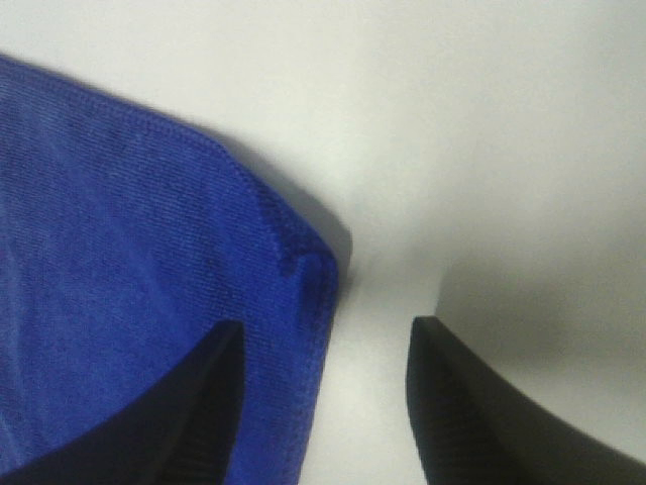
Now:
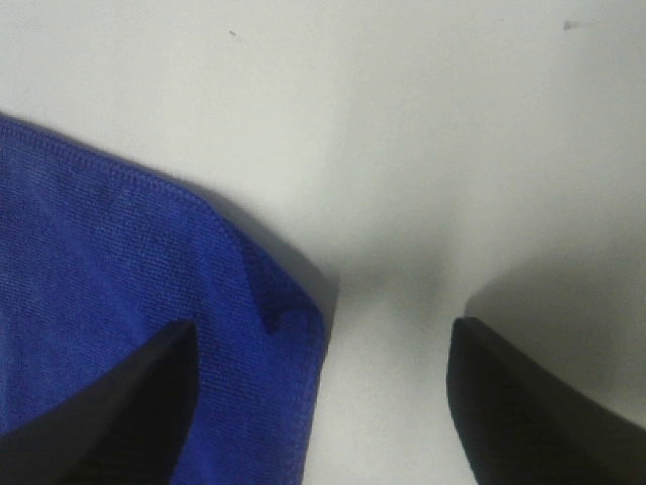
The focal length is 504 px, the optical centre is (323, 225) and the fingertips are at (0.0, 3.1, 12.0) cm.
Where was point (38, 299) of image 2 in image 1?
[50, 247]
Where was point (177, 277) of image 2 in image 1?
[190, 223]
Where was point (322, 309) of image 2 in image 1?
[336, 253]
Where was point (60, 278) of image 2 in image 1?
[72, 225]
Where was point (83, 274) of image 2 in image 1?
[95, 221]
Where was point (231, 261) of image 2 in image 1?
[245, 207]
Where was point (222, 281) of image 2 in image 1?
[236, 227]
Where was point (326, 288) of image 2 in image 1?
[341, 232]
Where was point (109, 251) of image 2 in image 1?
[122, 196]
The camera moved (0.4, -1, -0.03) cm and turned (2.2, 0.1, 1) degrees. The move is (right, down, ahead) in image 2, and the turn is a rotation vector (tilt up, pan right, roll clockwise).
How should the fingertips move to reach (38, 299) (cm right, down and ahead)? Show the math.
Same point in image 1: (50, 247)
Lens distortion: small
With the camera's turn undone = (50, 247) rotated by (-2.2, -0.1, -1) degrees = (49, 271)
Shift in y = 271 − 299 = -28 px
Pixels from centre = 271 − 225 = 46 px
Depth = (focal length × move down − pixels from centre × move ahead) ÷ shift = (504 × (-1) − 46 × (-0.03)) ÷ (-28) = (-504 − (-1.38)) ÷ (-28) = -502.62 ÷ (-28) = 18.0 cm
Right of the camera ≈ -10.0 cm
Down from the camera ≈ 2.6 cm
Offset = (right, down, depth) − fingertips = (-10.0, 2.6, 18.0) − (0.0, 3.1, 12.0) = (-10.0, -0.5, 6.0) cm
Is that point where the fingertips would close? no
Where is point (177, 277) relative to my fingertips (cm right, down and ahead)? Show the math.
Same point in image 1: (190, 223)
Lens distortion: small
With the camera's turn undone = (190, 223) rotated by (-2.2, -0.1, -1) degrees = (189, 245)
Shift in y = 245 − 277 = -32 px
Pixels from centre = 245 − 225 = 20 px
Depth = (focal length × move down − pixels from centre × move ahead) ÷ shift = (504 × (-1) − 20 × (-0.03)) ÷ (-32) = (-504 − (-0.6)) ÷ (-32) = -503.4 ÷ (-32) = 15.7 cm
Right of the camera = (x − centre x) × depth ÷ focal length = (177 − 323) × 15.7 ÷ 504 = -4.5 cm
Down from the camera = (y − centre y) × depth ÷ focal length = (277 − 225) × 15.7 ÷ 504 = 1.6 cm
Offset = (right, down, depth) − fingertips = (-4.5, 1.6, 15.7) − (0.0, 3.1, 12.0) = (-4.5, -1.5, 3.7) cm
Is that point where the fingertips would close? no
